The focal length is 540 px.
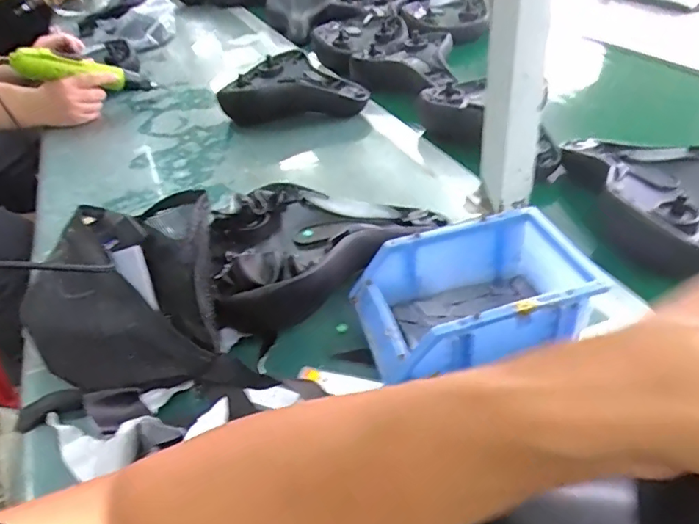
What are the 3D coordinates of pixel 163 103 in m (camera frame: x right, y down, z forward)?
(-0.384, -0.327, 1.106)

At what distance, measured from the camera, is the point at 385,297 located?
1.630 ft

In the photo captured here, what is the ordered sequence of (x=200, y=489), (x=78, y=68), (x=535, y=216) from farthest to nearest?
(x=78, y=68), (x=535, y=216), (x=200, y=489)

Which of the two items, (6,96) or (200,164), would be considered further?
(6,96)

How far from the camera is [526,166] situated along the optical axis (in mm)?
573

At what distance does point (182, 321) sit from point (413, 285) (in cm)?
21.1

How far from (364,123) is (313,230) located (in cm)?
43.6

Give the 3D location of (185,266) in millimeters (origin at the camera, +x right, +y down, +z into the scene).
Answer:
(-140, 3, 456)

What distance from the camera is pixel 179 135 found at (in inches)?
35.77

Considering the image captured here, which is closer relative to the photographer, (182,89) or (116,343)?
(116,343)

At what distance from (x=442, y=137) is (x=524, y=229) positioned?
0.400m

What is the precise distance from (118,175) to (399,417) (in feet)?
2.646

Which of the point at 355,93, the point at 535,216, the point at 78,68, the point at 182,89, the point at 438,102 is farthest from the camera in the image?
the point at 182,89

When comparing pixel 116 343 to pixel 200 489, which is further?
pixel 116 343

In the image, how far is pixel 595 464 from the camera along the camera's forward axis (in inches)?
5.97

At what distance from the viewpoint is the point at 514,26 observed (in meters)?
0.482

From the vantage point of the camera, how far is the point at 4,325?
43.83 inches

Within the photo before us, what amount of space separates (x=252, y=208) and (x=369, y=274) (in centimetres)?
16.9

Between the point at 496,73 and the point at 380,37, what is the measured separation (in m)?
0.665

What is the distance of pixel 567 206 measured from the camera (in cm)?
71.4

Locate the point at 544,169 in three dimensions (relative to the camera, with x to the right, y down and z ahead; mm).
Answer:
(248, -118, 680)

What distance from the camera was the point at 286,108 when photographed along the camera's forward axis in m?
0.887

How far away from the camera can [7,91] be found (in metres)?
1.006
